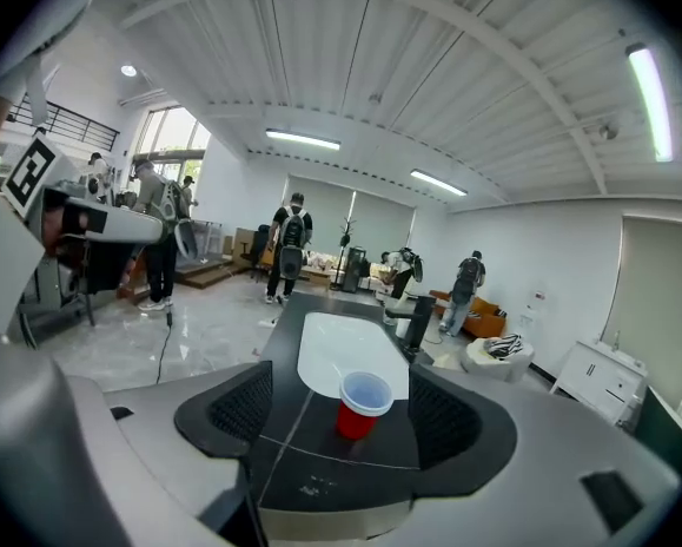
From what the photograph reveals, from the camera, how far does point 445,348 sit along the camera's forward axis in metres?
2.240

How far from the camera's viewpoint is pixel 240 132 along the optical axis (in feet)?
8.981

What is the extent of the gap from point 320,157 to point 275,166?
1200 mm

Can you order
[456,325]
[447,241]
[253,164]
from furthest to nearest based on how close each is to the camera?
[447,241], [253,164], [456,325]

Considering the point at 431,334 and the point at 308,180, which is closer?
the point at 431,334

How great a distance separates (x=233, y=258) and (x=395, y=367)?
4.530 m

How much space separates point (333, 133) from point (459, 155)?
2.058 m

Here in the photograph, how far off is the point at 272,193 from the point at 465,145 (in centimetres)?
402.3

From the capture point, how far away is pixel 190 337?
1.337 m

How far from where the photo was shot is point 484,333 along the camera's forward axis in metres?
2.472

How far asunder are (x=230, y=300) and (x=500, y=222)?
5158 millimetres

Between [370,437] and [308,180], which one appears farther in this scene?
[308,180]

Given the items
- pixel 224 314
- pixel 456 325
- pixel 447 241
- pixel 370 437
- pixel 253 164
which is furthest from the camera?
pixel 447 241

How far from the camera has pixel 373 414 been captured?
0.601 feet

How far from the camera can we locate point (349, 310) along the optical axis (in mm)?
764

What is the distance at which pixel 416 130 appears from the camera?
2000 millimetres

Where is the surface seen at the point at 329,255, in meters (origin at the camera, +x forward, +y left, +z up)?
(4.545, 0.303, 0.471)

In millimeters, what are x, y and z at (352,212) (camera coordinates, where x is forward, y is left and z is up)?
(4430, -303, 1560)

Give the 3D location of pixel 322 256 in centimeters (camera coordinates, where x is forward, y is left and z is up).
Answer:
(442.1, 47.2, 42.9)

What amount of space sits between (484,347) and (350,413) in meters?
2.531

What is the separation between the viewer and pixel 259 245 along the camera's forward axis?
3932 mm

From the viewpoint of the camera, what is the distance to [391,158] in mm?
2988

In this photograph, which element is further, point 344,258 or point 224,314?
point 344,258
